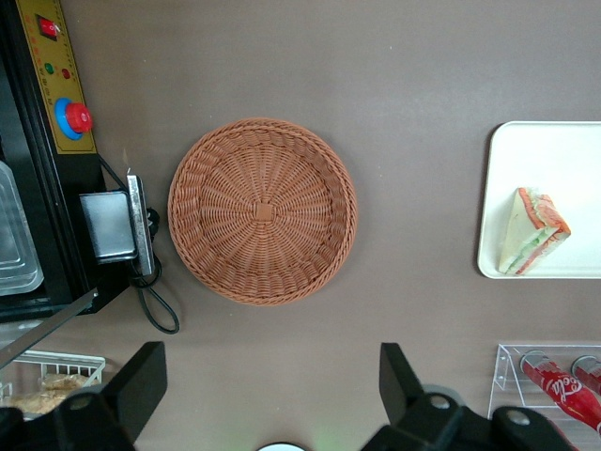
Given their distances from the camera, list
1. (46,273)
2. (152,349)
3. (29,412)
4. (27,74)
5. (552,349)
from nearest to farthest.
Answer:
(152,349) → (27,74) → (46,273) → (29,412) → (552,349)

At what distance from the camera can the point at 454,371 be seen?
68.4cm

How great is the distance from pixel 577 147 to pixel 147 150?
70.1 cm

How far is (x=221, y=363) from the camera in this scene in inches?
26.73

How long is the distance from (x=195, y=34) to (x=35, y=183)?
0.31 metres

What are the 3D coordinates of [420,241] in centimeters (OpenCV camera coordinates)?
(20.2, 2.0, 62.9)

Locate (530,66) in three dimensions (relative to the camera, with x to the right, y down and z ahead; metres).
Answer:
(0.355, -0.257, 0.566)

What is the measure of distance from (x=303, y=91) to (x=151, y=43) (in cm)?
24.5

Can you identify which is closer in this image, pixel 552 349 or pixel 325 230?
pixel 325 230

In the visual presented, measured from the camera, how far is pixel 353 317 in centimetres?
65.9

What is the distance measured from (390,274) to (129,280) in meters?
0.45

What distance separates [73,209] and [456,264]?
613mm

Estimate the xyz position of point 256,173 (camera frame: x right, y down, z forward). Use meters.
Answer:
(-0.074, -0.092, 0.587)

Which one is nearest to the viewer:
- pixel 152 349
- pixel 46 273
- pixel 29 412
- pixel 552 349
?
pixel 152 349

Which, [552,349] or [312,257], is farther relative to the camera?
[552,349]

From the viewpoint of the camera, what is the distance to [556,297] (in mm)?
651

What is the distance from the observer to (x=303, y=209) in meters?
0.60

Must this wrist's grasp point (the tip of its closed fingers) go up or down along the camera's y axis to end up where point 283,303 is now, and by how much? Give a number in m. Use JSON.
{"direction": "down", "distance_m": 0.068}

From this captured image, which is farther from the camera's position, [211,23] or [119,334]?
[119,334]

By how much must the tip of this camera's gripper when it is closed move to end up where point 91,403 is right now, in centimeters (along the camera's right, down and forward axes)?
(-4.8, -0.3, -6.0)

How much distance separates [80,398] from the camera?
0.10 m

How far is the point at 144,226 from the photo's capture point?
21.35 inches

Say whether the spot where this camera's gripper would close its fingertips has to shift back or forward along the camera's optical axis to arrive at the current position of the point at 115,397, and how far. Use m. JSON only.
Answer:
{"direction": "back", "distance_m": 0.052}

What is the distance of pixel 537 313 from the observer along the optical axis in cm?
65.8

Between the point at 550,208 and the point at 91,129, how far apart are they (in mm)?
733

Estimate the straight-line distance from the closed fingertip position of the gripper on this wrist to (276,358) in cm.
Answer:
54.7

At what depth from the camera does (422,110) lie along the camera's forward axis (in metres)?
0.58
